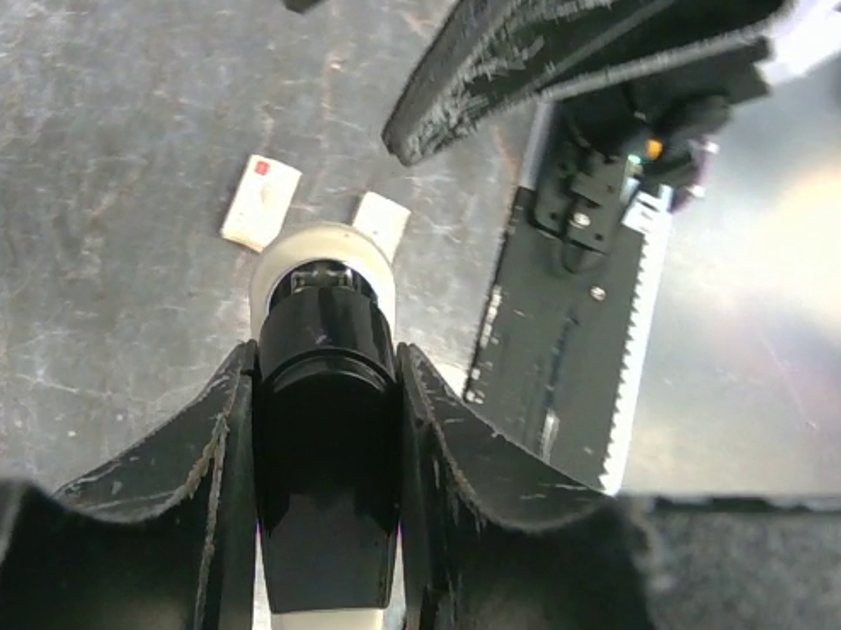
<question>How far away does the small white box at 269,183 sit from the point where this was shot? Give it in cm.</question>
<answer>40.6 cm</answer>
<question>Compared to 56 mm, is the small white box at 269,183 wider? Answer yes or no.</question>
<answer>No</answer>
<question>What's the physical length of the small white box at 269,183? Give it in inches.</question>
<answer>2.2 in</answer>
